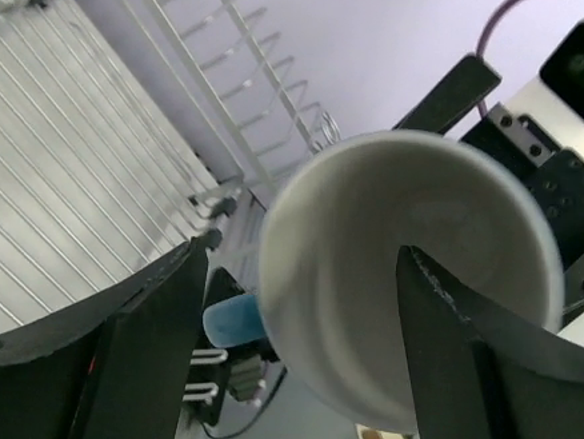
> If you measured from the camera, would point x=64, y=4 or point x=307, y=326 be closer?
point x=307, y=326
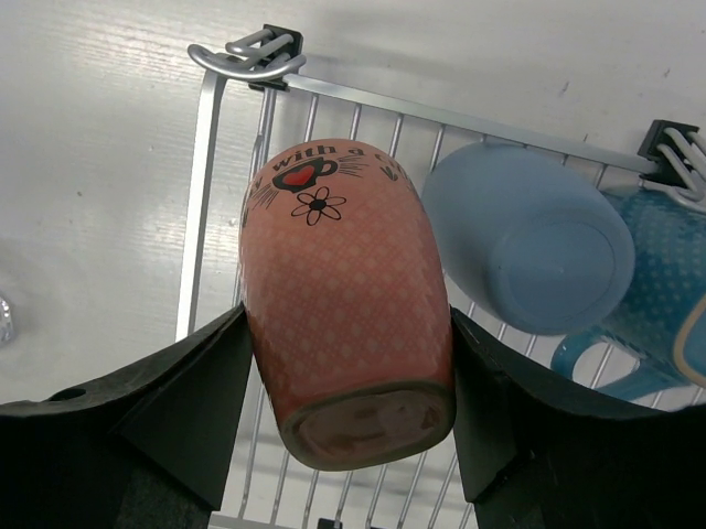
> If you measured from the camera, would point x=171, y=355 or point x=212, y=312 be closer?
point x=171, y=355
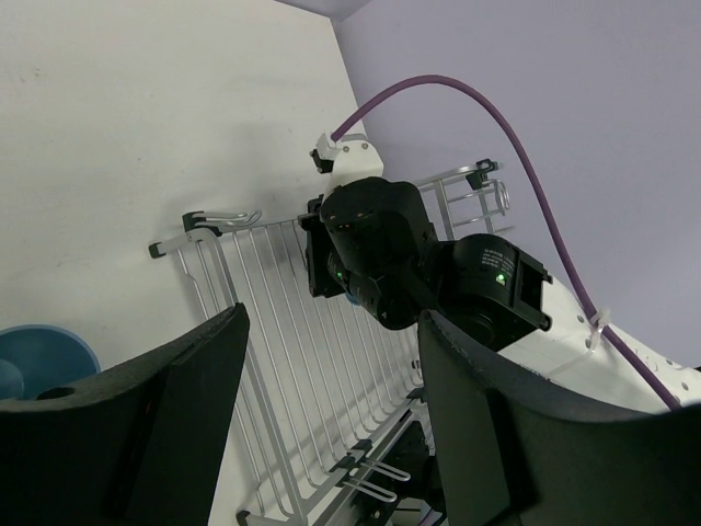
> If you measured from the camera, would point x=209, y=496 or point x=395, y=52 be closer?
point x=209, y=496
